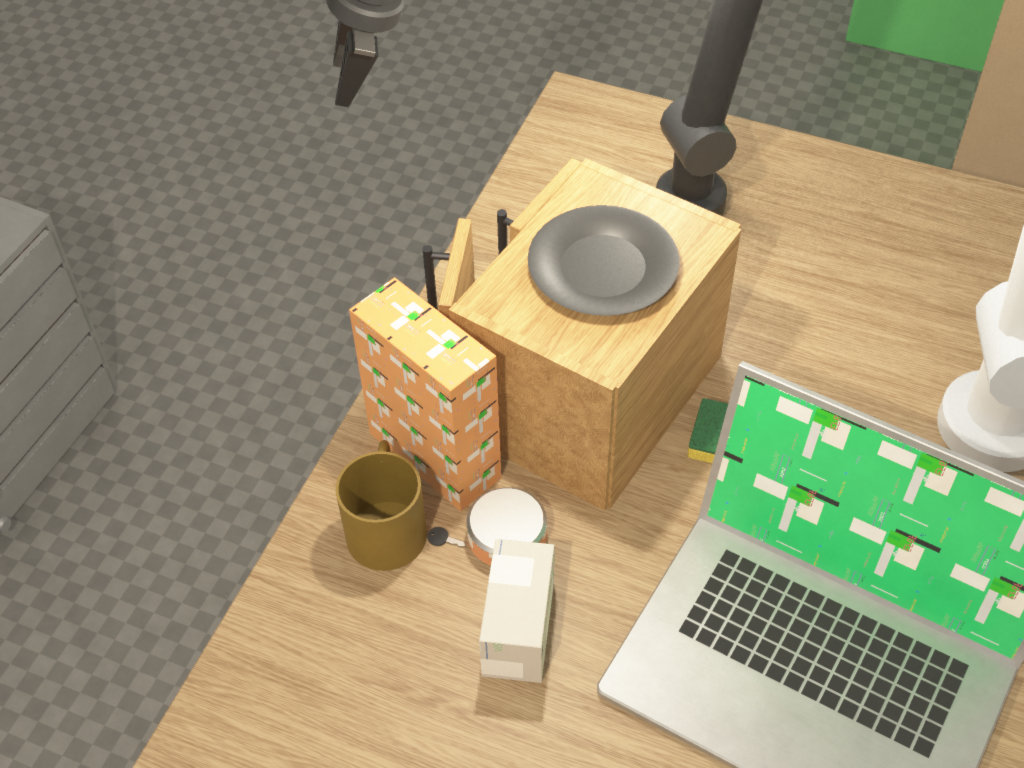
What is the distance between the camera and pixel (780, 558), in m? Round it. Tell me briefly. Approximately 1.4 m.
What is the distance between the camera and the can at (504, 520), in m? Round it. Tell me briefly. Approximately 1.4 m.
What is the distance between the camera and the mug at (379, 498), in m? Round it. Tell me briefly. Approximately 1.5 m.
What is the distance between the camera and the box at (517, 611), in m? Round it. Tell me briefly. Approximately 1.3 m.
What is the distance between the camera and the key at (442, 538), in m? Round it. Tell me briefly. Approximately 1.5 m.
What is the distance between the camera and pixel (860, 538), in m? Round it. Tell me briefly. Approximately 1.4 m.
